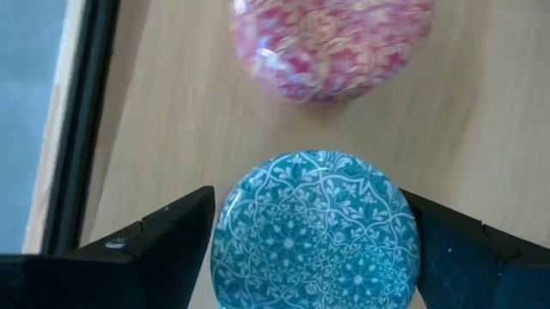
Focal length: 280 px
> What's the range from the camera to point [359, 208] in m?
0.079 m
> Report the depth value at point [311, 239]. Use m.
0.079 m
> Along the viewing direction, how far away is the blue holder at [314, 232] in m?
0.079 m
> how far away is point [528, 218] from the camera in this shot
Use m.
0.117 m
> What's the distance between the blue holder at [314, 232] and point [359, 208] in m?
0.015 m
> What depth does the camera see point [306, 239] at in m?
0.079 m
